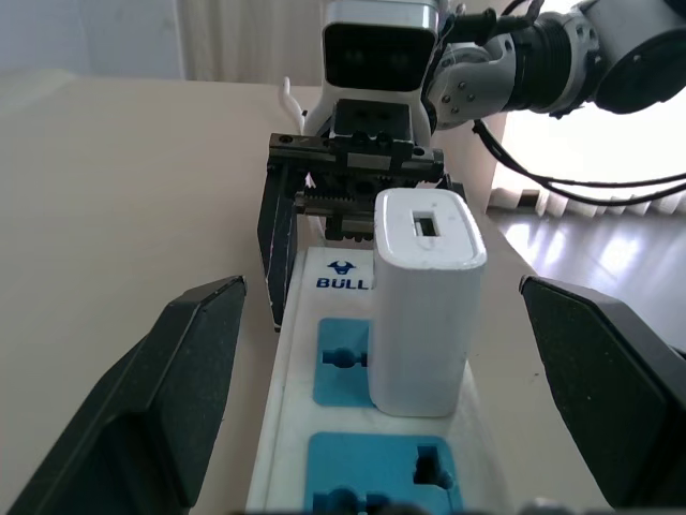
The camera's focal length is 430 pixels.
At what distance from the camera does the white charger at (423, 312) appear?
9.3 cm
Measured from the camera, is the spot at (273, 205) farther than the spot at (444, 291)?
yep
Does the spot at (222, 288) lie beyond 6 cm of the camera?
yep
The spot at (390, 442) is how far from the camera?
10.1 cm
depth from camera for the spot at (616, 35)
25.4 cm
